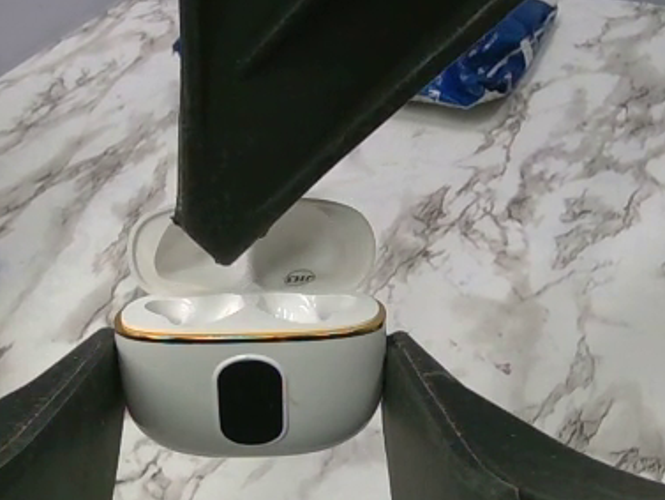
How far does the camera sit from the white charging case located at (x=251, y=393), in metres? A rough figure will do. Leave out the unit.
0.13

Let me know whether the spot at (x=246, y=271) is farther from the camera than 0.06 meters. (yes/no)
Yes.

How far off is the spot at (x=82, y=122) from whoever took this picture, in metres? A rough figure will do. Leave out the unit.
0.61

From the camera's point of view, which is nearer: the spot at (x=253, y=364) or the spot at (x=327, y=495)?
spot at (x=253, y=364)

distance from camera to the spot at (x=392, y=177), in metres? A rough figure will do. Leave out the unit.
0.50

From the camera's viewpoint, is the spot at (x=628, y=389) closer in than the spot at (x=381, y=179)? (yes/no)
Yes.

